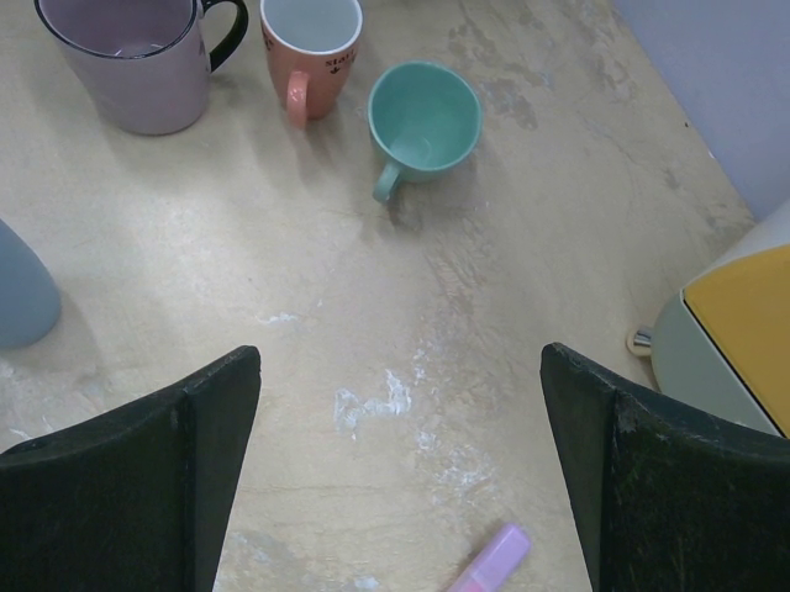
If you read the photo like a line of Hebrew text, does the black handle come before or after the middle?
after
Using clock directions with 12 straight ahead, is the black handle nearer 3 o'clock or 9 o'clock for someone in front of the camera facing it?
3 o'clock
